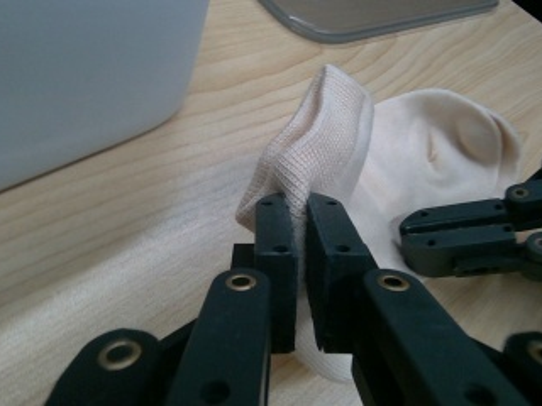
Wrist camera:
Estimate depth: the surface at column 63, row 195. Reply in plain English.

From where the picture was taken, the surface at column 63, row 195 is about 0.134 m away.

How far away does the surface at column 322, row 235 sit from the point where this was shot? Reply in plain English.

From the lens, the surface at column 322, row 235 is about 0.083 m away.

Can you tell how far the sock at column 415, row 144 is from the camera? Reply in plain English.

The distance between the lens and the sock at column 415, row 144 is 0.197 m.

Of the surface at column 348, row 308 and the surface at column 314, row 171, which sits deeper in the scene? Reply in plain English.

In this photo, of the surface at column 348, row 308 and the surface at column 314, row 171, the more distant one is the surface at column 314, row 171.

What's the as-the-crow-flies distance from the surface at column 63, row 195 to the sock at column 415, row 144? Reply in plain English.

The direct distance between the surface at column 63, row 195 and the sock at column 415, row 144 works out to 0.168 m.

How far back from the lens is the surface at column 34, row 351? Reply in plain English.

The photo places the surface at column 34, row 351 at a depth of 0.106 m.

